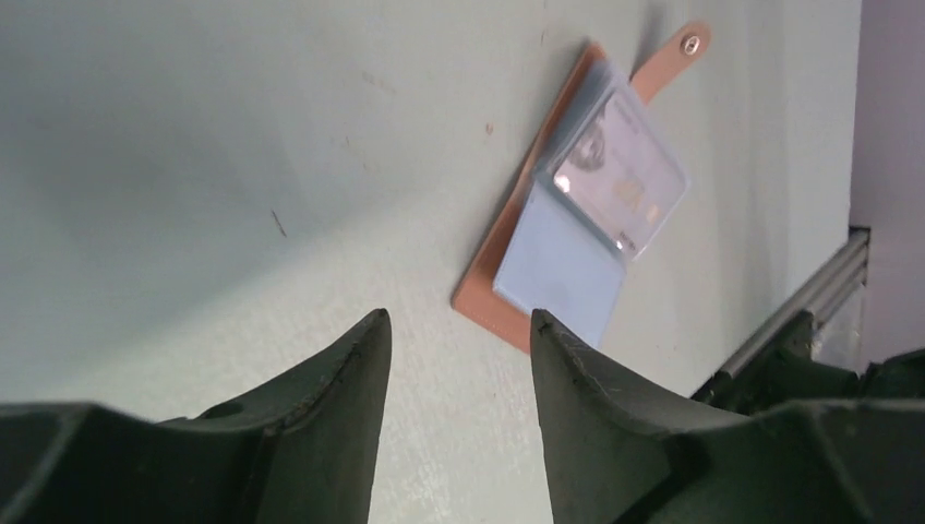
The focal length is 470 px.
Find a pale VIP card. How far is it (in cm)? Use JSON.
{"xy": [621, 179], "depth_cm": 25.0}
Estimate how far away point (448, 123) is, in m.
0.21
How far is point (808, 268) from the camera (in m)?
0.50
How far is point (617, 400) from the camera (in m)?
0.08
